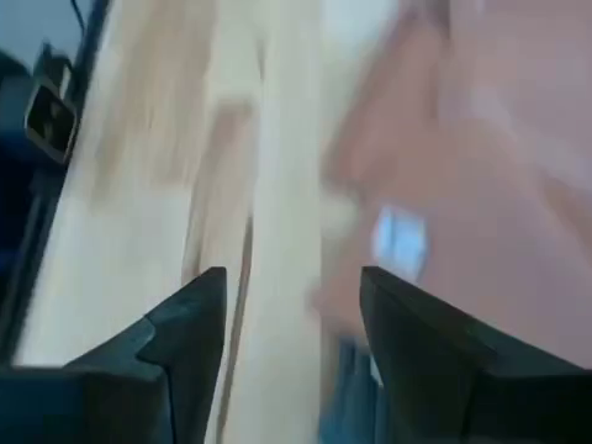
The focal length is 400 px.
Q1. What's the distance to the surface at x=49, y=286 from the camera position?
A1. 242 millimetres

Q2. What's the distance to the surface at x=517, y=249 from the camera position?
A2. 245 millimetres

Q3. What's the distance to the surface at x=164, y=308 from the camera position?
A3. 77 millimetres

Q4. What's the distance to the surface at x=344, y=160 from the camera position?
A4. 269 millimetres

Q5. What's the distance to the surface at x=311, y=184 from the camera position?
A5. 263 millimetres

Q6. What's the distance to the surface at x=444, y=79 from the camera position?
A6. 289 millimetres

